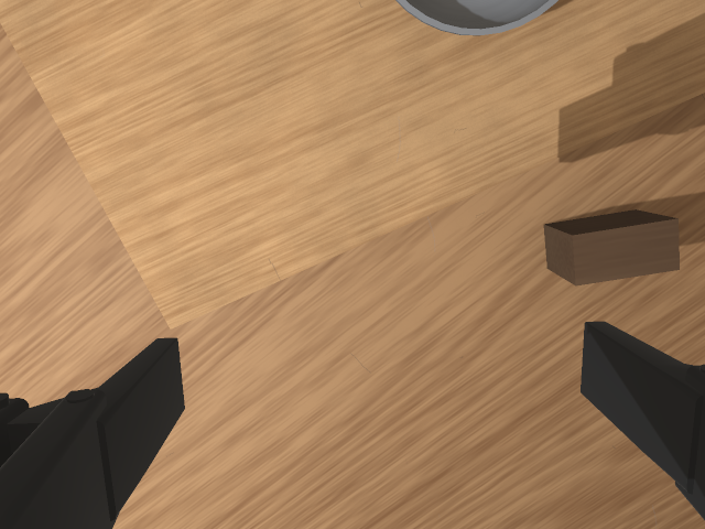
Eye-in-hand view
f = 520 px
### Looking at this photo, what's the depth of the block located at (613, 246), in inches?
10.8 inches

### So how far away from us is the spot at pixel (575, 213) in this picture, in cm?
31.2 centimetres

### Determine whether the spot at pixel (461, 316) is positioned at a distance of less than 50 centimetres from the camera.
Yes

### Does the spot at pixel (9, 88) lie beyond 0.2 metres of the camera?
Yes

